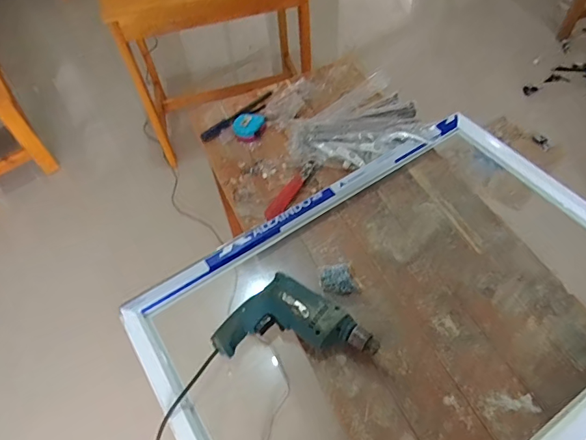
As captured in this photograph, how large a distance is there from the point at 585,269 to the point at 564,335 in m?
1.001

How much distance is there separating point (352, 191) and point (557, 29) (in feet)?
6.319

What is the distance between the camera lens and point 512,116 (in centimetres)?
203.0

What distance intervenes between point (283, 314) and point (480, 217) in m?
0.443

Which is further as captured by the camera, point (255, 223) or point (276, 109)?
point (276, 109)

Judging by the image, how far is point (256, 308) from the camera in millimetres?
706

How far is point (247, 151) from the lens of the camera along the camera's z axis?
1.009 m

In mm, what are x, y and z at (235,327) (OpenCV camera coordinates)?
(-94, 173, 694)

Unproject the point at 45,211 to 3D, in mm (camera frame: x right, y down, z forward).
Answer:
(-1200, -43, 2079)

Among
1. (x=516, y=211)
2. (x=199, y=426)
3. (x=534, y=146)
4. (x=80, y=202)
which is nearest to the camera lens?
(x=199, y=426)

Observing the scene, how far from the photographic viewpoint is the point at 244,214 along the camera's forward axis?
0.890 meters

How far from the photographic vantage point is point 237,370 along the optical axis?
1.374 metres

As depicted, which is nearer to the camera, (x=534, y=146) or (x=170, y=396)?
(x=170, y=396)

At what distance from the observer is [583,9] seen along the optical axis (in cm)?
200.6

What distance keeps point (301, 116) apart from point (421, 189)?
33.7 cm

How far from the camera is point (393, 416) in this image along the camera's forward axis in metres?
0.665

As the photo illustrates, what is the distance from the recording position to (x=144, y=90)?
1516mm

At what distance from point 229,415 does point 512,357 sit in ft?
2.915

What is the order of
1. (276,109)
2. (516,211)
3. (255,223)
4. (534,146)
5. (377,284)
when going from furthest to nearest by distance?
1. (534,146)
2. (516,211)
3. (276,109)
4. (255,223)
5. (377,284)

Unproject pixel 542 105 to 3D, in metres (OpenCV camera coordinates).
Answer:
(1.103, -0.506, 1.893)

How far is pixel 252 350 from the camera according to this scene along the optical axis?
1.439 m

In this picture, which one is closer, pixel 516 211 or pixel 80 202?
pixel 516 211

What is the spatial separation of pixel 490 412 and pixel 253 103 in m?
0.813
